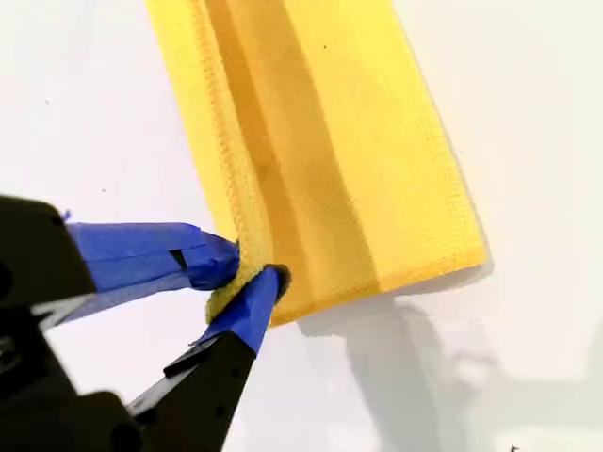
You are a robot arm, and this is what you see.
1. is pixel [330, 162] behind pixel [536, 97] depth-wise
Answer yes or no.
Yes.
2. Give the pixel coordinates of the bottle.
I can't see the bottle here.
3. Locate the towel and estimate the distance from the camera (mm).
[331, 141], 187 millimetres
